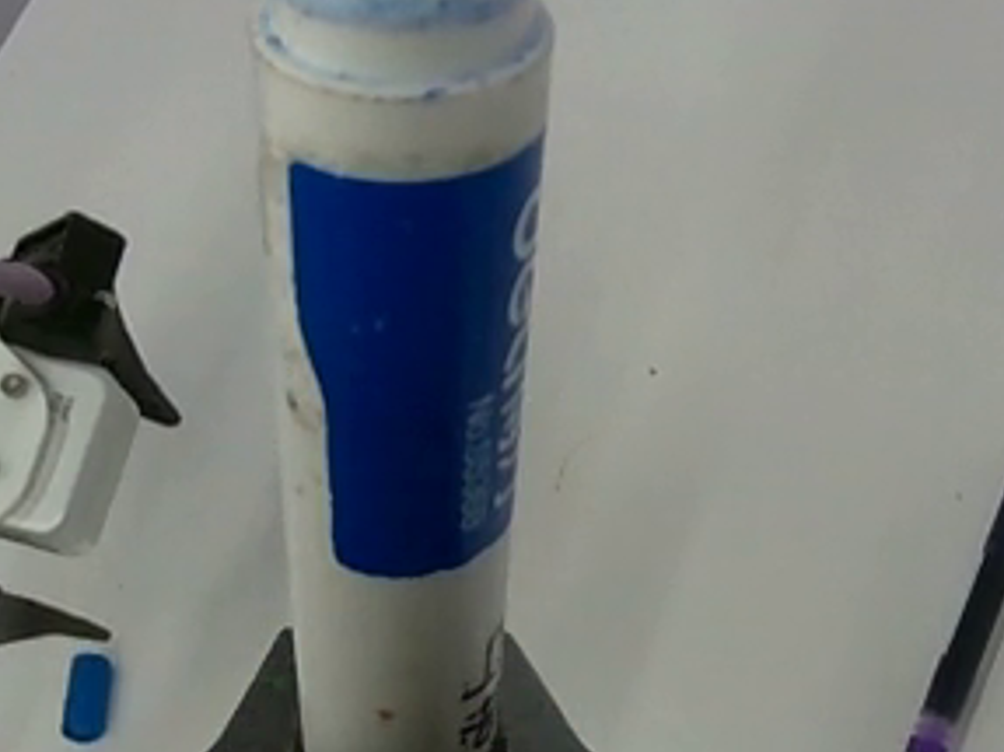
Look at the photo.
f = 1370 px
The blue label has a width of 1 cm.
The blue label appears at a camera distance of 7 cm.
